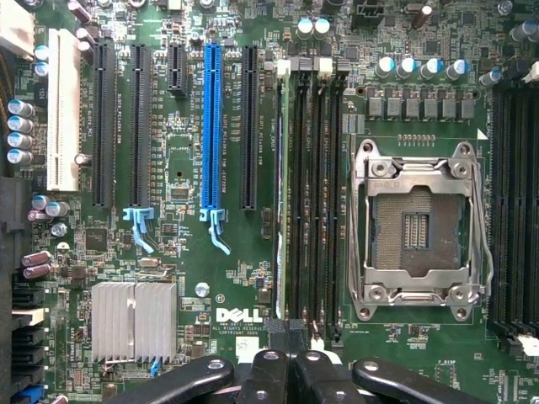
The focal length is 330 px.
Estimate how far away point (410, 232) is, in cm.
18.7
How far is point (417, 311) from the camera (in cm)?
19.0
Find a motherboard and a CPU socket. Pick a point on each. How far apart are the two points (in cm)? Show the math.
Motherboard: pixel (244, 168), depth ≈ 18.5 cm
CPU socket: pixel (414, 226), depth ≈ 18.7 cm
Difference across the image ≈ 10.1 cm
Depth difference = 18.7 - 18.5 = 0.2 cm
Straight-line distance = √(difference across the image² + depth difference²) = √(10.1² + 0.2²) = 10.1 cm
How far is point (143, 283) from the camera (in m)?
0.185
